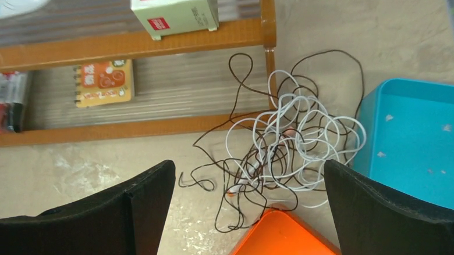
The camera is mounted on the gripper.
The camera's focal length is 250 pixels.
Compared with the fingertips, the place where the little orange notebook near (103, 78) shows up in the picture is higher.
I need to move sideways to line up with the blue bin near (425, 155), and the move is 22.4 centimetres to the right.
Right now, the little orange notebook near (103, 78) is 30.3 centimetres from the gripper tips.
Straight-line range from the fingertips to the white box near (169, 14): 12.3 centimetres.
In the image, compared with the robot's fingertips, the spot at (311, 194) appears lower.
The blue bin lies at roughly 32.0 centimetres from the camera.
